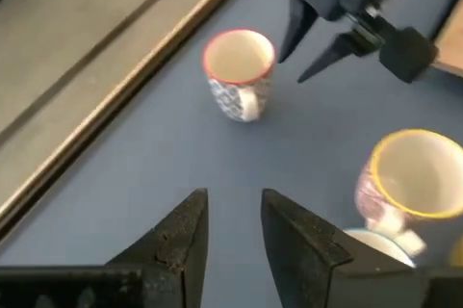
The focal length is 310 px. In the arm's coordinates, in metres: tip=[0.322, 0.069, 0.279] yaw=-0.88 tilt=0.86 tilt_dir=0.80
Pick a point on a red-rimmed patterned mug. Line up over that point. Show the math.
Red-rimmed patterned mug: pixel (238, 67)
Going straight down, the gripper lands at: (248, 283)
Offset right in the picture ≈ 0.004 m
Offset up in the picture ≈ 0.232 m
Picture right, in the arm's axes = (cos(yaw), sin(yaw)) = (cos(-0.88), sin(-0.88)) = (0.637, -0.771)
Picture up, in the arm's axes = (-sin(yaw), cos(yaw)) = (0.771, 0.637)
Move = offset right × picture right + offset up × picture up = 0.004 × (0.637, -0.771) + 0.232 × (0.771, 0.637) = (0.181, 0.145) m
New position = tip + move = (0.322, 0.069) + (0.181, 0.145) = (0.503, 0.214) m
Length of the move = √(0.181² + 0.145²) = 0.232 m
Lined up before moving (within 0.02 m)? 0.232 ≥ 0.02, so no
